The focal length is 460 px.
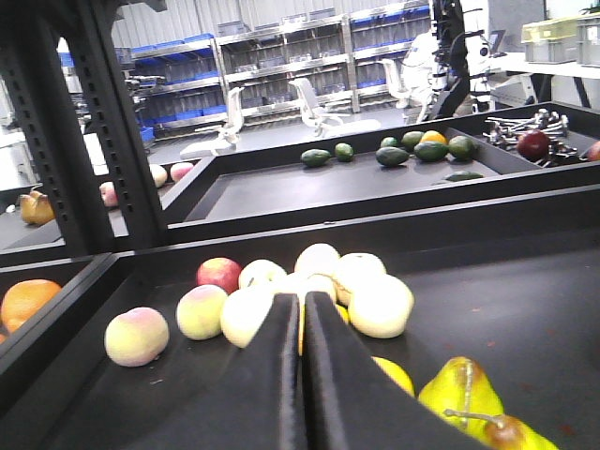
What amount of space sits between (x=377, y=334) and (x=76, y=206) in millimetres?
633

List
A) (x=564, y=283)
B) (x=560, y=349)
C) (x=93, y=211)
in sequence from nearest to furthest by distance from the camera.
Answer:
(x=560, y=349) < (x=564, y=283) < (x=93, y=211)

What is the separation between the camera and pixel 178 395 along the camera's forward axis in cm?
57.3

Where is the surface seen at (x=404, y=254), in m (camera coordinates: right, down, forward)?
(0.191, 0.076, 0.826)

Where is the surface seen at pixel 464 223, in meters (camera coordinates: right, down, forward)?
(0.291, 0.020, 0.808)

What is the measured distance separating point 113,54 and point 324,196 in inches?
23.46

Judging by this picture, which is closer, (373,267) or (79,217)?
(373,267)

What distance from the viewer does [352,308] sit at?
60.1 cm

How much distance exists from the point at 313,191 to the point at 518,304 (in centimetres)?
71.7

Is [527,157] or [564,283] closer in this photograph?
[564,283]

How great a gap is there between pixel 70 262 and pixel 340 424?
937mm

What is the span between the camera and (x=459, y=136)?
1344 mm

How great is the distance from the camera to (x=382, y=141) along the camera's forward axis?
1596mm

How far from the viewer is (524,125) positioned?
1.46 m

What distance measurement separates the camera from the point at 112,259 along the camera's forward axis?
870 millimetres

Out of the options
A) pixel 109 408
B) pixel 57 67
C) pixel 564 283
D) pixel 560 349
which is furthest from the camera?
pixel 57 67

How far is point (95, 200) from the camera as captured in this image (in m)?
0.93

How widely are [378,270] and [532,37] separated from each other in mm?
2614

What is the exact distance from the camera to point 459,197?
2.983ft

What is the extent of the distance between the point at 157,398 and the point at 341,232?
15.88 inches

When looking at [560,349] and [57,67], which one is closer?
[560,349]

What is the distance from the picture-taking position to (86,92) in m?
0.80

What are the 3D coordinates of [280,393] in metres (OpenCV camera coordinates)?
(-0.003, 0.028, 0.073)
